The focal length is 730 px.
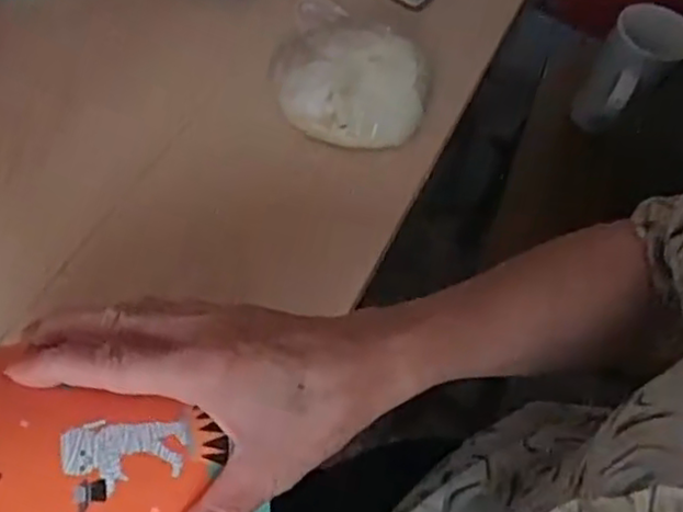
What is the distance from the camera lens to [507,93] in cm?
157.2

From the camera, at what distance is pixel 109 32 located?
664 mm

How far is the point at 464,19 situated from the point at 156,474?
0.576 metres

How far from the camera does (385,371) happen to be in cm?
35.0

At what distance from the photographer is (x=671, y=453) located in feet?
1.011

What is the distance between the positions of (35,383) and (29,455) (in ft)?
0.107

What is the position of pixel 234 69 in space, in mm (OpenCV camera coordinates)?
(-109, -187, 710)

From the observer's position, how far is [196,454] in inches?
13.26

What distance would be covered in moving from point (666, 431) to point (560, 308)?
4.02 inches

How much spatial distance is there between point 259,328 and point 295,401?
0.129 feet

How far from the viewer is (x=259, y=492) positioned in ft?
1.081

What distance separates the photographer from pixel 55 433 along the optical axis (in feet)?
1.027

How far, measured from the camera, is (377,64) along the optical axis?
60.3cm

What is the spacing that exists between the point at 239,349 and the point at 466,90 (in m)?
0.472

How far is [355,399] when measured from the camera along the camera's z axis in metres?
0.344

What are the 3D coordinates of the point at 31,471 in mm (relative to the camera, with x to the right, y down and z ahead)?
(-132, 91, 303)

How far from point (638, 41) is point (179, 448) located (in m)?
0.715

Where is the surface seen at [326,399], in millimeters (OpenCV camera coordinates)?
(-9, 64, 338)
